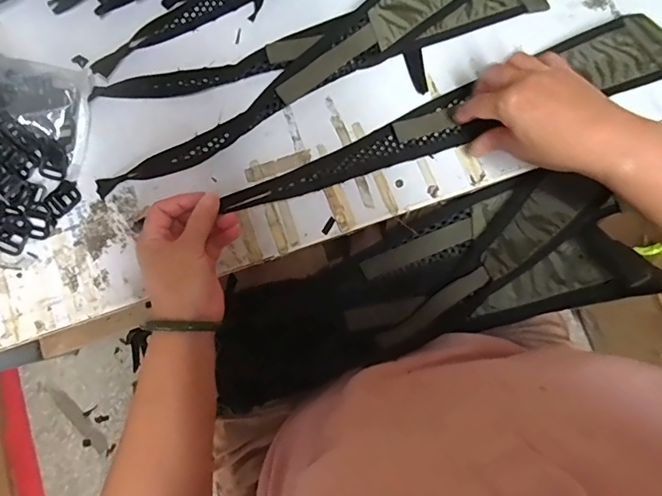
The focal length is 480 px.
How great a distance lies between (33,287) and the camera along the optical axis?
1.420 feet

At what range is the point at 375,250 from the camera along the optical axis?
51.1 cm

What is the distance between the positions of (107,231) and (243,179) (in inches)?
5.62

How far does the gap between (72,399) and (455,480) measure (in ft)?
3.594

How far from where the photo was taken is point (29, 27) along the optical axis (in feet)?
1.484

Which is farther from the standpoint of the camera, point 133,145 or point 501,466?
point 133,145

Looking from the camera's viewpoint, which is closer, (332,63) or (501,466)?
(501,466)

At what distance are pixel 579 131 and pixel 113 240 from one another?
0.411 meters

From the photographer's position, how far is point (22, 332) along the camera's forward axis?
16.77 inches

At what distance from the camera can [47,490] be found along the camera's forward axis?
41.62 inches

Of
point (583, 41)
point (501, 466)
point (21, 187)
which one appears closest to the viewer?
point (501, 466)

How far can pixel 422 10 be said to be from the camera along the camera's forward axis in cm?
49.6

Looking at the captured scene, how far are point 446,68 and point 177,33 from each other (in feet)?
0.939

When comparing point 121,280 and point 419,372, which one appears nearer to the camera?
point 419,372

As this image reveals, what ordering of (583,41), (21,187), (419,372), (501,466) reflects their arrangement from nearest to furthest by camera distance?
(501,466) < (419,372) < (21,187) < (583,41)

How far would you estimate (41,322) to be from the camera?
1.403 ft

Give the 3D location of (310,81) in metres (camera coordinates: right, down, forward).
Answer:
(-0.021, -0.169, 0.473)

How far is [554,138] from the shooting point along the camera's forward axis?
1.272 ft

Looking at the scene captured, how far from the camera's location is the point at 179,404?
34.7 cm

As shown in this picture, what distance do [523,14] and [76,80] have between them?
45.3cm

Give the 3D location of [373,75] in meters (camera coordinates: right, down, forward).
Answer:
(0.044, -0.182, 0.499)

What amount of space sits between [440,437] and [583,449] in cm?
7.6

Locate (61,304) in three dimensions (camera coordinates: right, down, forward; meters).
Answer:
(-0.256, 0.054, 0.433)
